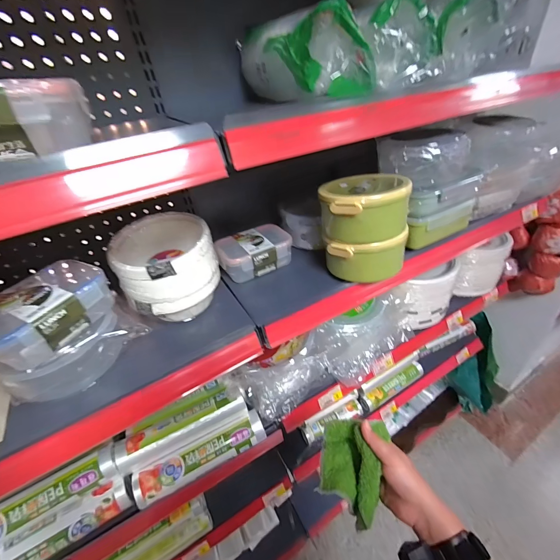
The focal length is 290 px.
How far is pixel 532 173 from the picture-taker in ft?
2.162

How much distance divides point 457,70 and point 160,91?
1.695 ft

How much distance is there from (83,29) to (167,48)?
0.121 meters

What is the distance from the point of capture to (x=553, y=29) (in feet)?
1.765

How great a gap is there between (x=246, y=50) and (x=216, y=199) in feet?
1.041

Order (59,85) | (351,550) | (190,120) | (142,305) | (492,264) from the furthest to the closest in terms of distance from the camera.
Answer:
(351,550), (492,264), (190,120), (142,305), (59,85)

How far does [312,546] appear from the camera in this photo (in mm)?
1071

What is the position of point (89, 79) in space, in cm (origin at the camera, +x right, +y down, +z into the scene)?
(-29.9, -31.4, 45.5)

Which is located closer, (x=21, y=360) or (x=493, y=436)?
(x=21, y=360)

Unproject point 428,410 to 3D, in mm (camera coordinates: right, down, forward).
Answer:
(637, 559, 1247)

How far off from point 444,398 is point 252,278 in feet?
3.893

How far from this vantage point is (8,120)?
238 millimetres

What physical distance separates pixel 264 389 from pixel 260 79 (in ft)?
1.992

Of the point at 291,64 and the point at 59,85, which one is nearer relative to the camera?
the point at 59,85

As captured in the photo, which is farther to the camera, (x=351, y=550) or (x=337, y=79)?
(x=351, y=550)

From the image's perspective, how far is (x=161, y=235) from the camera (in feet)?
1.667

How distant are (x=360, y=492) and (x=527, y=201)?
0.808 meters

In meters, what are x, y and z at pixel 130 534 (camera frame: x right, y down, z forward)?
(-0.351, 0.599, 0.699)

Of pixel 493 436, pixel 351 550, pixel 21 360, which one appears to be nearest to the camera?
pixel 21 360

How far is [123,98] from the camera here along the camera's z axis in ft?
1.601

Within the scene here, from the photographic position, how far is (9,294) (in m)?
0.385

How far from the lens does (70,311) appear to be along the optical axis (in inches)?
14.82

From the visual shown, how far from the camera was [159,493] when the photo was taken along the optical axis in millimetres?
536
